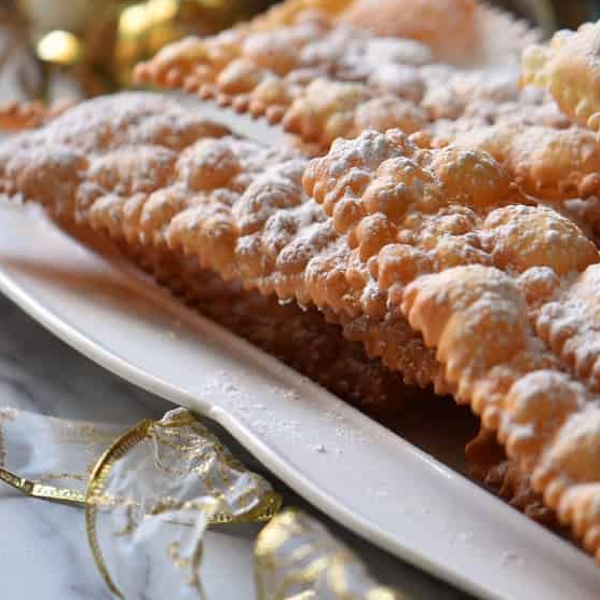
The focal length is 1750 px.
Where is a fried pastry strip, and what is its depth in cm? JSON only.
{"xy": [359, 58], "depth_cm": 37.6}
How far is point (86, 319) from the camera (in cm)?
34.3
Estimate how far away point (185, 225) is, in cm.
33.7
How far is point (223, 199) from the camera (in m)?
0.341
